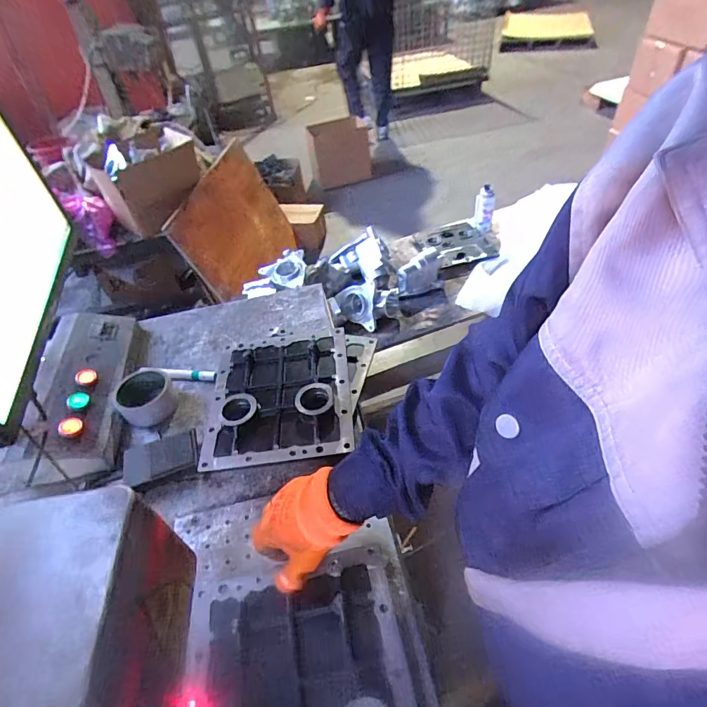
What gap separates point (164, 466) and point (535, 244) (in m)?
1.24

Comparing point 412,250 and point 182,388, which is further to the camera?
point 412,250

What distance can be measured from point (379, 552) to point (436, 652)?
0.63 meters

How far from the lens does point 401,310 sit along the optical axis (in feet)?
3.95

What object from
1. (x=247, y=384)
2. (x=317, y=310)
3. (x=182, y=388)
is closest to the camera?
(x=247, y=384)

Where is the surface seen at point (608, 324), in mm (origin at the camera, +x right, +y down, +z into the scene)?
(118, -13, 197)

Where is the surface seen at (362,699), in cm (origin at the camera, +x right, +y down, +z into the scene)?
(0.9, 31.4, 38.8)

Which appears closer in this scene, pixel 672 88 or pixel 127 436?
pixel 672 88

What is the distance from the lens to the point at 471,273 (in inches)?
50.75

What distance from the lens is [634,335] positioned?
0.19m

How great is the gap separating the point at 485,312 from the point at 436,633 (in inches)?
31.20

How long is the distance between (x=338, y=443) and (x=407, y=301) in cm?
72.9

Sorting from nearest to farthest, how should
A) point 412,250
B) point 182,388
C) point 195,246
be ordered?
point 182,388 < point 412,250 < point 195,246

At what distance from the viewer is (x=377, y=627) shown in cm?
43.4

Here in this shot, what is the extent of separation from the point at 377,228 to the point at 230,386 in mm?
2277

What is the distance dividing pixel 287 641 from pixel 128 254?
188.0cm

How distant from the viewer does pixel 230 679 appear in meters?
0.41

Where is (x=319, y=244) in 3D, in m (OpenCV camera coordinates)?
(-0.211, -0.672, 2.650)

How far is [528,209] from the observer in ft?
4.65

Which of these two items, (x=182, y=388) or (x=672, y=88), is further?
(x=182, y=388)

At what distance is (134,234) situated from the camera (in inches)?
73.69

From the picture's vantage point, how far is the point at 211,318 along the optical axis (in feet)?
2.83

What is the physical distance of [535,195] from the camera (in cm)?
147.0
